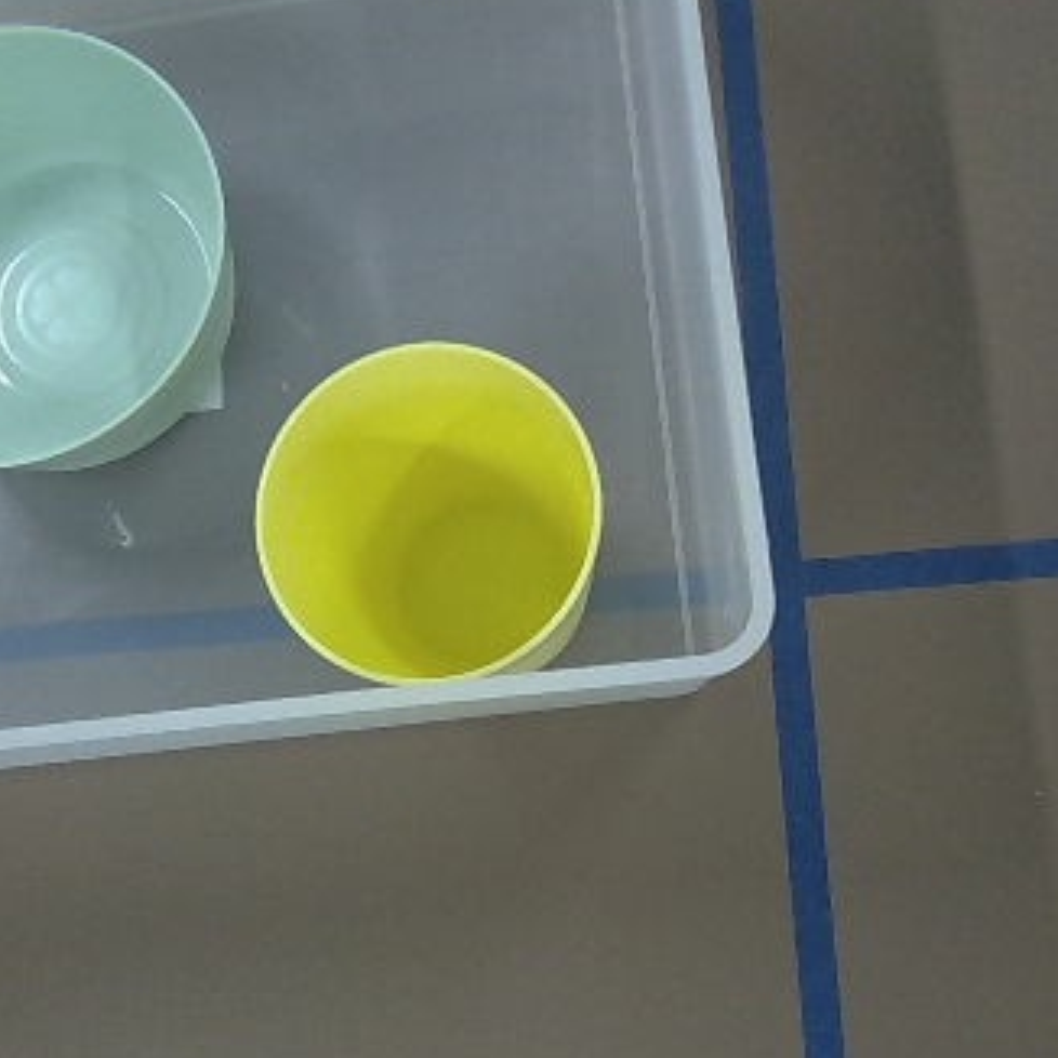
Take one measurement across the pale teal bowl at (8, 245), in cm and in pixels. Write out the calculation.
Physical span ≈ 11.7 cm
Opposite edges: (9, 27), (9, 468)
Span in the image = 468 - 27 = 441 px
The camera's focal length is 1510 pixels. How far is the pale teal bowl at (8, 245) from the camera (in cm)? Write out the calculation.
Depth = focal length · physical span / span in the image = 1510 · 11.7 / 441 = 40.1 cm
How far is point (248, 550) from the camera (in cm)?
42.2
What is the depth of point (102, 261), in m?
0.435
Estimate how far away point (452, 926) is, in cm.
40.1
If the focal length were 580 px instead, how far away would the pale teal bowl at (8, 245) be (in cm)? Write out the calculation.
Depth = focal length · physical span / span in the image = 580 · 11.7 / 441 = 15.4 cm
